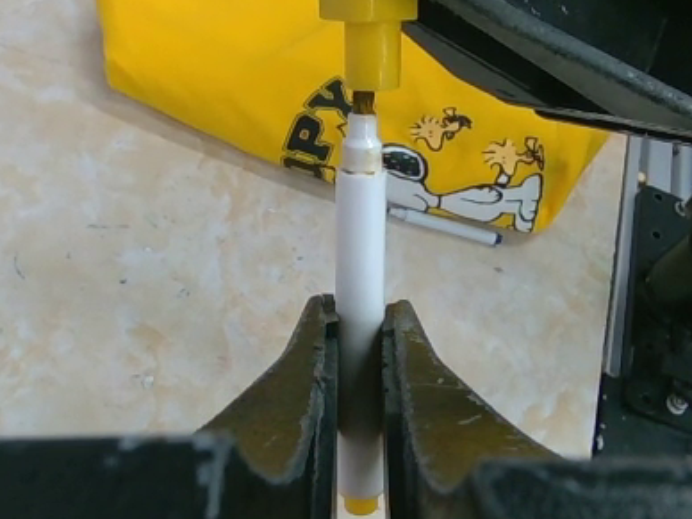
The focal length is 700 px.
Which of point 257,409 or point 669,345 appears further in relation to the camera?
point 669,345

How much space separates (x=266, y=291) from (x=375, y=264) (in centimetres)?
31.5

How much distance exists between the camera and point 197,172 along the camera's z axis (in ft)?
1.52

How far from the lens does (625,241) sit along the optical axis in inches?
20.74

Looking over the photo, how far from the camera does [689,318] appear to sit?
47.3 cm

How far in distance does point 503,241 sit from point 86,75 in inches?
12.43

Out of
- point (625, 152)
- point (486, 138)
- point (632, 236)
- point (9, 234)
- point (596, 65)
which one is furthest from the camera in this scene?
point (625, 152)

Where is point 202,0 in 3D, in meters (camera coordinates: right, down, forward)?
(-0.101, -0.181, 0.482)

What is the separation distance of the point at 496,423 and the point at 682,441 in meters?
0.43

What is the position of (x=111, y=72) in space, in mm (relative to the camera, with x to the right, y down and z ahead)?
(-153, -122, 451)

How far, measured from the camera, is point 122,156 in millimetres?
455

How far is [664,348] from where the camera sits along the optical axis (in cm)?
47.6

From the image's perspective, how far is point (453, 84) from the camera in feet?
1.55

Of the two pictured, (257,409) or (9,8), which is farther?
(9,8)

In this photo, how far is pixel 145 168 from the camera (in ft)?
1.49

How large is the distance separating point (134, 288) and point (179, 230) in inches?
1.88

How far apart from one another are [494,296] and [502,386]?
0.06 metres

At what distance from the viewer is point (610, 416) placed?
0.45 meters

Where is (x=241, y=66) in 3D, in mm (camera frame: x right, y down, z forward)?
(-68, -127, 454)

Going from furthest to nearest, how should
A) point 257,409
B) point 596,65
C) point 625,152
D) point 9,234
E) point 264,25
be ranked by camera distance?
point 625,152, point 264,25, point 9,234, point 596,65, point 257,409

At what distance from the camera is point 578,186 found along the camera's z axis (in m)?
0.55

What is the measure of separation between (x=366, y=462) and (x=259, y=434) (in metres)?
0.06

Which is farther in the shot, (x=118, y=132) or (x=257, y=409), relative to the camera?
(x=118, y=132)
